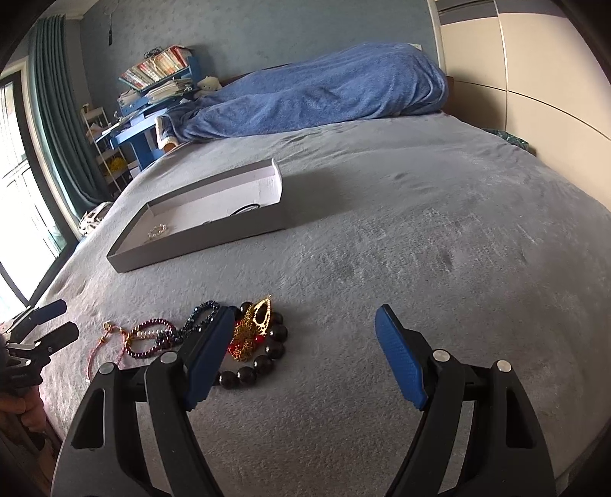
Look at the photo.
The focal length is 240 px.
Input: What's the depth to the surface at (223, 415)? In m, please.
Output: Approximately 0.129 m
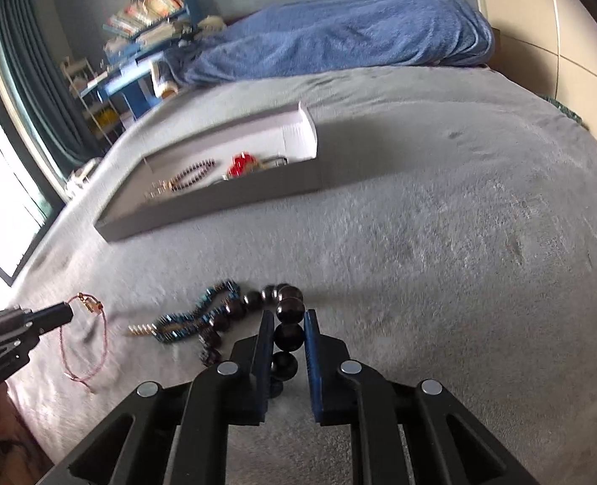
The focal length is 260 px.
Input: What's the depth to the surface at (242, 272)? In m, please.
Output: Approximately 0.202 m
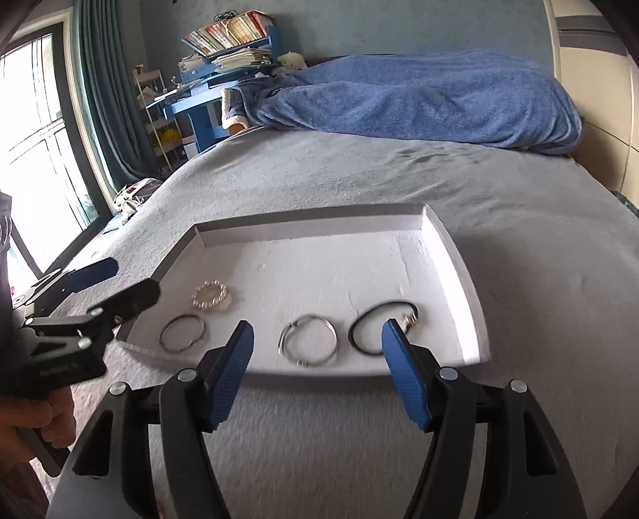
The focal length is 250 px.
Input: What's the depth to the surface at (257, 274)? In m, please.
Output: Approximately 0.264 m
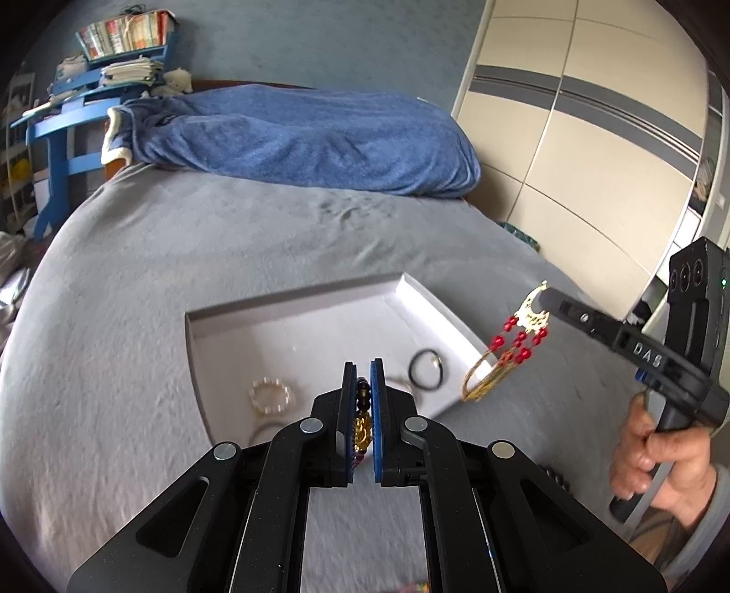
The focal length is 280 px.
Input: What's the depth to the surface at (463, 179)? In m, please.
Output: Approximately 0.957 m
